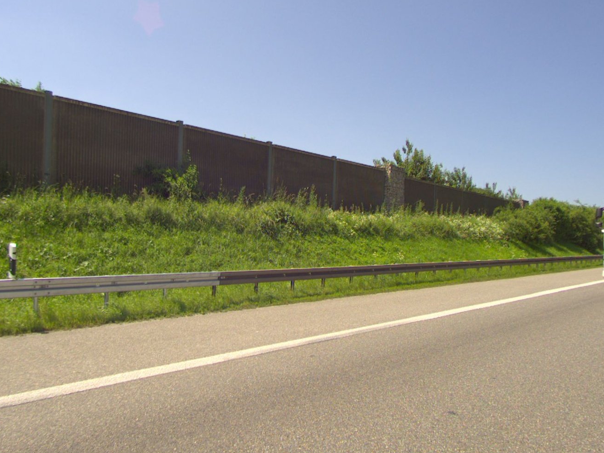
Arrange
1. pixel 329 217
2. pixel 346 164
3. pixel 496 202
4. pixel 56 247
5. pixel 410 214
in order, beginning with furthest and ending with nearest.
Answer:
pixel 496 202
pixel 410 214
pixel 346 164
pixel 329 217
pixel 56 247

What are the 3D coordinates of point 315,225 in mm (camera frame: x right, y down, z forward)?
(539, -24, 19910)

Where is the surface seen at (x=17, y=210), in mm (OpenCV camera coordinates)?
(-7528, -430, 11303)

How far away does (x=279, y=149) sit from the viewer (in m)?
21.5

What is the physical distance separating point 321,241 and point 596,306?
9659mm

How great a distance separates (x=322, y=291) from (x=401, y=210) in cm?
1610

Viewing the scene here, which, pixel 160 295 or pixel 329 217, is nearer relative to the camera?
pixel 160 295

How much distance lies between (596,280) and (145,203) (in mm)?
17730

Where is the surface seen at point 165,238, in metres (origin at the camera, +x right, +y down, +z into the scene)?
(-4.22, 0.35, 13.80)

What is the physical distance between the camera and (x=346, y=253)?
19.5m

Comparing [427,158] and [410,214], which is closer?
[410,214]

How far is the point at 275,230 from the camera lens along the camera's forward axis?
58.9ft

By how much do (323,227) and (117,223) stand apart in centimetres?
959

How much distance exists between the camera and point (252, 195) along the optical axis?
2014 centimetres

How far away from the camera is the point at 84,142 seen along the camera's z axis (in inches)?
566

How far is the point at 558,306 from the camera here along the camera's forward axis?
11495 mm

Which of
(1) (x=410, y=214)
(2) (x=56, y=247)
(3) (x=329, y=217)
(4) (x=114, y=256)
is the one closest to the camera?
(2) (x=56, y=247)

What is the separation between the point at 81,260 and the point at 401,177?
874 inches

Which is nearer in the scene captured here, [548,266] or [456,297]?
[456,297]

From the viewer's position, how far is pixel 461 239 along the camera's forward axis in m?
29.4

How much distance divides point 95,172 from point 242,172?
660 centimetres

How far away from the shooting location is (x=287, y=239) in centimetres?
1789

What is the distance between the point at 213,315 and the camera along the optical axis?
29.0 ft
